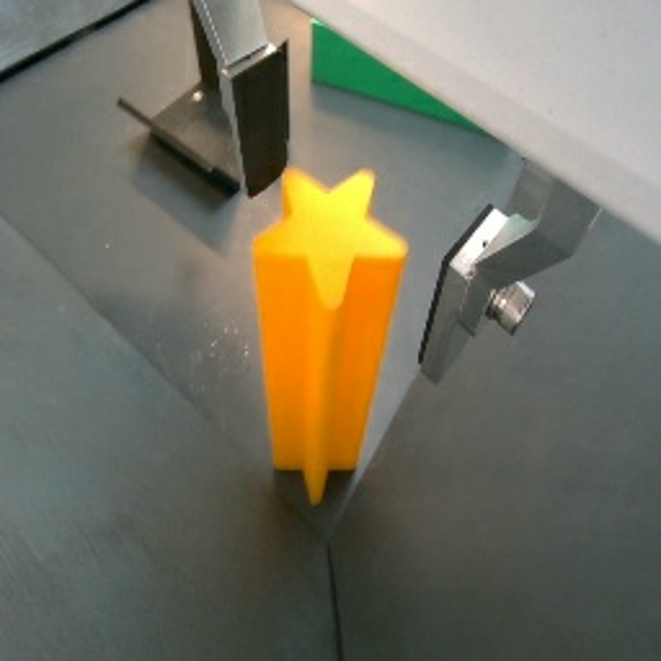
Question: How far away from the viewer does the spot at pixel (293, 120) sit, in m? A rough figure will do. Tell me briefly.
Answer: 0.42 m, roughly.

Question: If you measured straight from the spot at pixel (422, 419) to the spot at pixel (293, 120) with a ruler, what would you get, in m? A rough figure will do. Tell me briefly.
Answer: 0.29 m

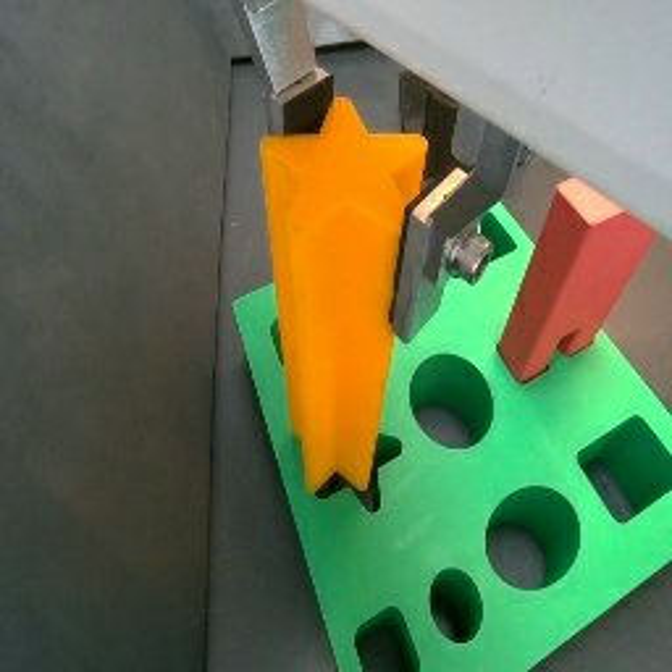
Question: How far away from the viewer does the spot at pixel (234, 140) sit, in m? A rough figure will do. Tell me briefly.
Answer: 0.48 m, roughly.

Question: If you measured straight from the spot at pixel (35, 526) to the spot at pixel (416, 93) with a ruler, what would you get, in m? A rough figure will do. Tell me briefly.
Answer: 0.47 m

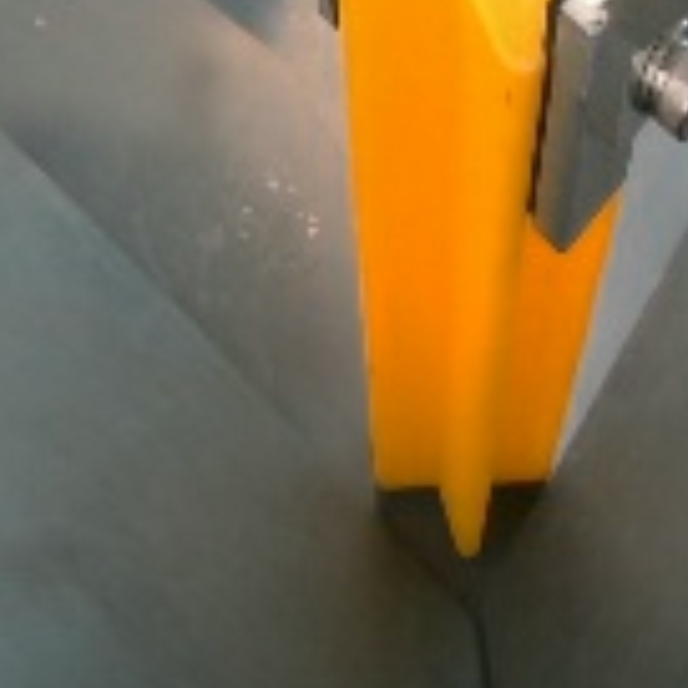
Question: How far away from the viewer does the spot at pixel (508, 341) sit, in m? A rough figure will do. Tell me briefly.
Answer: 0.17 m, roughly.

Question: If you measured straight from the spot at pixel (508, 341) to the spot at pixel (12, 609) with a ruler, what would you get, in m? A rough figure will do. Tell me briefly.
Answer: 0.10 m

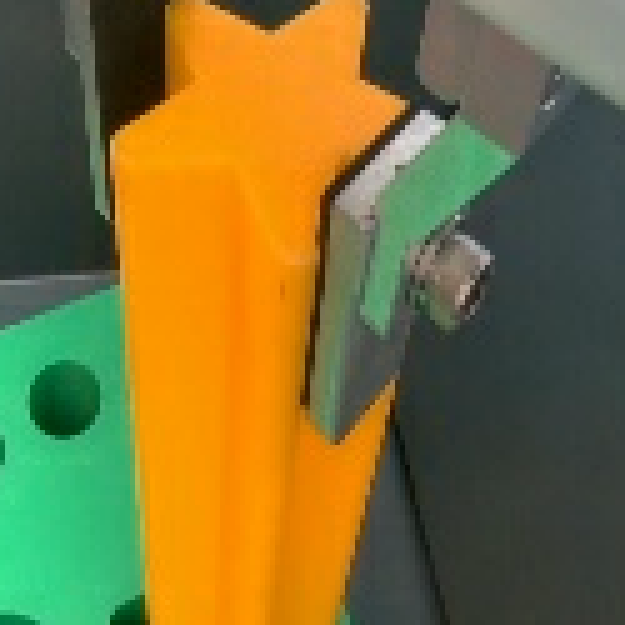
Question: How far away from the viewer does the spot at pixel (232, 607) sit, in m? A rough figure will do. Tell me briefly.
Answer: 0.19 m, roughly.

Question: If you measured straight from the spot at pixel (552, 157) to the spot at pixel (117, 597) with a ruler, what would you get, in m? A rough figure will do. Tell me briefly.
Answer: 0.22 m

